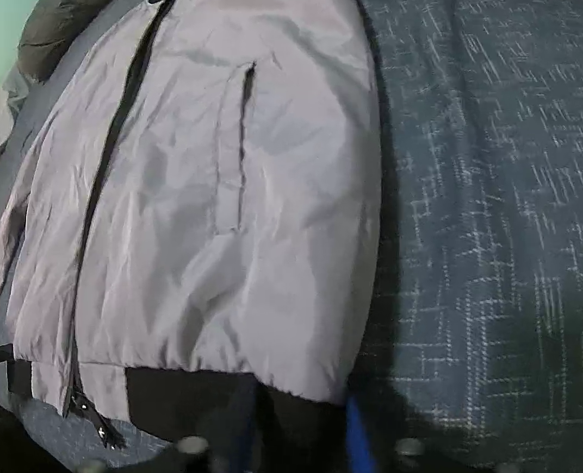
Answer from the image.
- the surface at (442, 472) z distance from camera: 5.8 centimetres
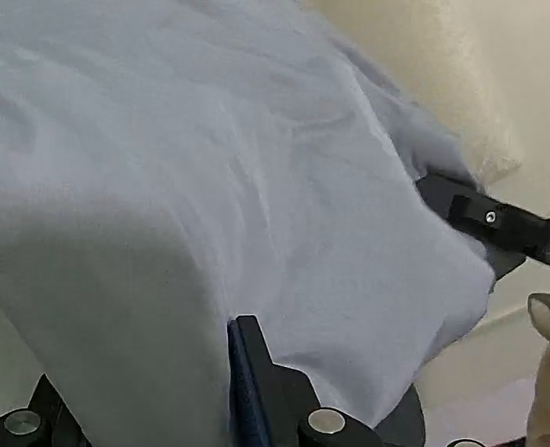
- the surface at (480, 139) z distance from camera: 40.2 centimetres
